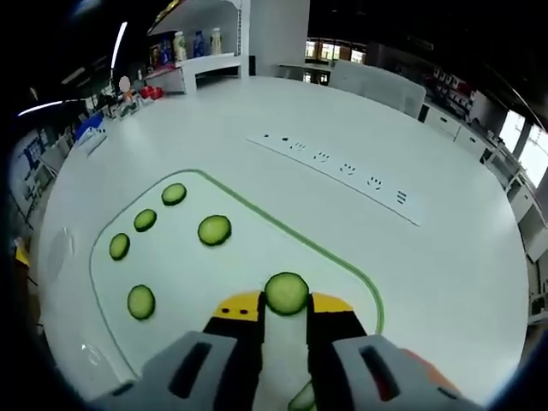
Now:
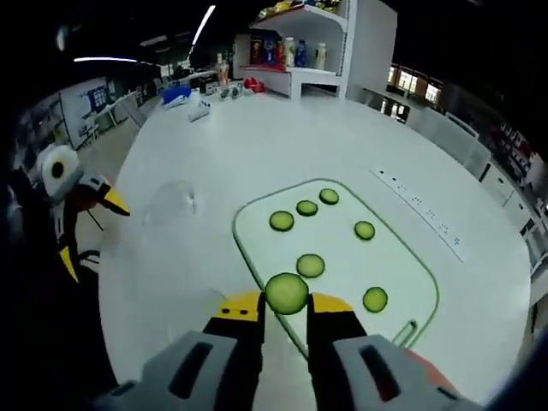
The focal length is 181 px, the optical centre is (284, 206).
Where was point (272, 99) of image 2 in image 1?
[169, 101]
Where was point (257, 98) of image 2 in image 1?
[155, 104]
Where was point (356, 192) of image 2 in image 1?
[218, 174]
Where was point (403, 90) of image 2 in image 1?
[327, 60]
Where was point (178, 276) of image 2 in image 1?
out of view
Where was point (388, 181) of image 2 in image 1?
[273, 145]
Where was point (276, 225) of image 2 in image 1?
[114, 254]
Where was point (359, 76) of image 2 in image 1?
[272, 55]
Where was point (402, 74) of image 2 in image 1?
[324, 46]
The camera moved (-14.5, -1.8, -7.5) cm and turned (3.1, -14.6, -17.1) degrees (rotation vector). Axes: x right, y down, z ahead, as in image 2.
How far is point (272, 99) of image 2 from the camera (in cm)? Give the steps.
Same point in image 1: (169, 101)
Lens distortion: too large to triangulate
Estimated depth ~ 76.7 cm
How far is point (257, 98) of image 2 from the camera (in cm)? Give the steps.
Same point in image 1: (155, 104)
Lens distortion: too large to triangulate
Estimated depth ~ 78.7 cm
